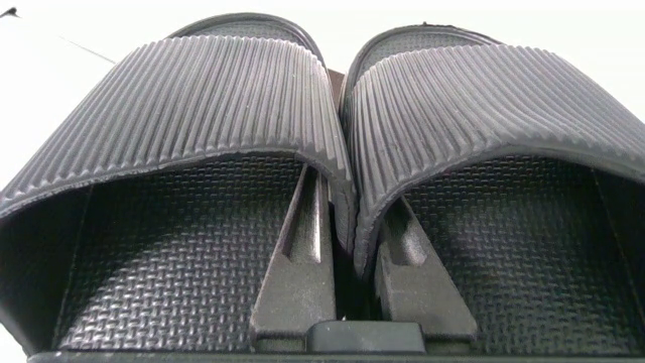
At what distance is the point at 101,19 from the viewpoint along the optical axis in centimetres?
42.0

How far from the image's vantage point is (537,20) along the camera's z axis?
391 mm

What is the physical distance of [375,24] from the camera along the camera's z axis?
37.2cm

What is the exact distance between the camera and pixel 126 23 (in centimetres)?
40.9

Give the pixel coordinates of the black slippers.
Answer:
(333, 131)

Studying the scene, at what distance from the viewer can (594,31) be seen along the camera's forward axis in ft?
1.24

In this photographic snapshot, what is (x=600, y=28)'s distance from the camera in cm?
37.6
